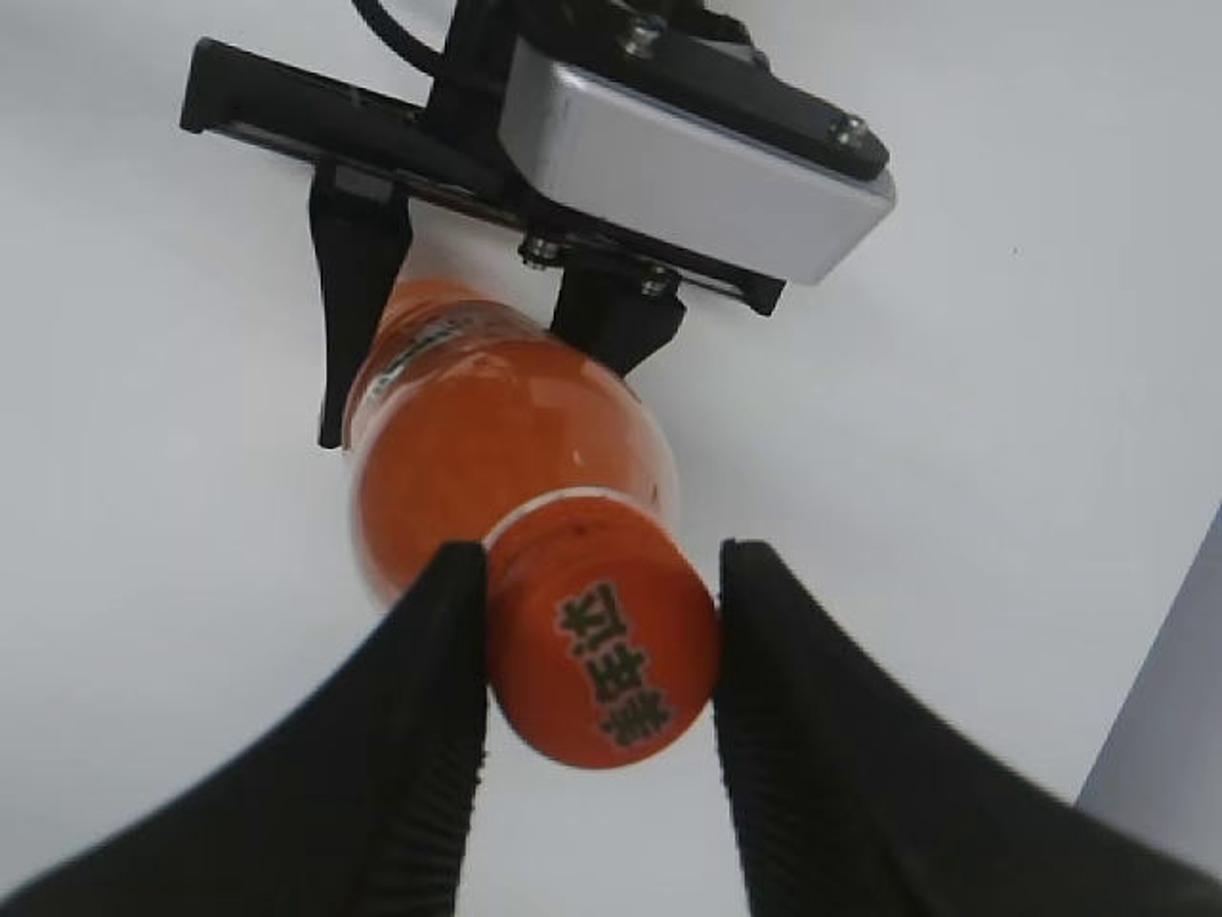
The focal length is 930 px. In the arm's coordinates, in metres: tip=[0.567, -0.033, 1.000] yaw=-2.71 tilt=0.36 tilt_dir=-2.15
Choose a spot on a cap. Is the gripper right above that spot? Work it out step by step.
Cap: pixel (602, 654)
Spot straight below the gripper: (606, 619)
Error right in the picture ≈ -0.003 m
Error up in the picture ≈ 0.000 m
Picture right, in the arm's axes = (cos(yaw), sin(yaw)) = (cos(-2.71), sin(-2.71)) = (-0.908, -0.418)
Picture up, in the arm's axes = (-sin(yaw), cos(yaw)) = (0.418, -0.908)
Move = error right × picture right + error up × picture up = -0.003 × (-0.908, -0.418) + 0.000 × (0.418, -0.908) = (0.003, 0.001) m
Target = tip + move = (0.567, -0.033) + (0.003, 0.001) = (0.570, -0.032) m
Distance to move = √(0.003² + 0.001²) = 0.003 m
Lined up (within 0.02 m)? 0.003 < 0.02, so yes
